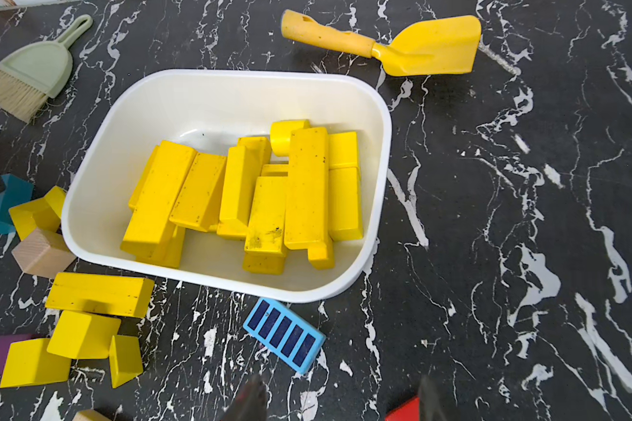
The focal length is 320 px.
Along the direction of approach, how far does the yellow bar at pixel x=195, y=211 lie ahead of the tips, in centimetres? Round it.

16 cm.

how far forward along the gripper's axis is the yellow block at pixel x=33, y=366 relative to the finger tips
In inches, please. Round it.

4 in.

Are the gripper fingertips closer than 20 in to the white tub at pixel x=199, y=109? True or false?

True.

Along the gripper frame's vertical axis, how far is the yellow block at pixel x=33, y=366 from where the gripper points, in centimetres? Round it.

12 cm down.

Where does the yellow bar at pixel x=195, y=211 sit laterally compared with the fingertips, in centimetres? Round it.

12 cm to the left.

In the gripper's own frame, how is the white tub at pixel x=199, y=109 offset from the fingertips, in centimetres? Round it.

14 cm to the left, 3 cm up, 25 cm forward.

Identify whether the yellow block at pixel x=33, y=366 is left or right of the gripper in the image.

Left.

